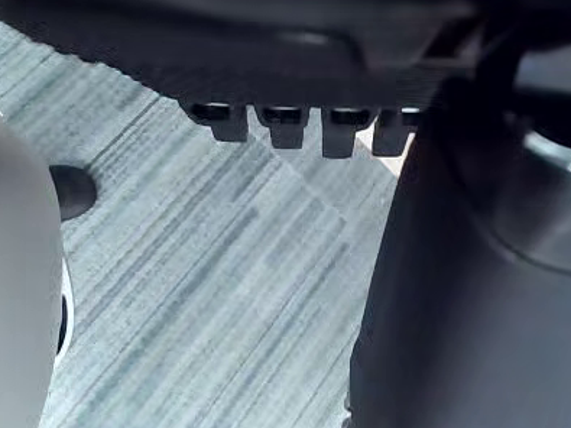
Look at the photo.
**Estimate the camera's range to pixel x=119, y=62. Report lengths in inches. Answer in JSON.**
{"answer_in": 2.5}

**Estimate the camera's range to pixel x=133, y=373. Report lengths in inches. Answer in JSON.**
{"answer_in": 22.2}

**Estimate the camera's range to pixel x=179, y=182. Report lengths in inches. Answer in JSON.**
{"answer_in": 23.3}

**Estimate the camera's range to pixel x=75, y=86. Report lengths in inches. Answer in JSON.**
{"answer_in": 22.0}

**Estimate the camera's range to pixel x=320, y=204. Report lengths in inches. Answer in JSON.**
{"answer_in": 25.7}

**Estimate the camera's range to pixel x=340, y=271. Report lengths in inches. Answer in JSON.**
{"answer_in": 25.9}

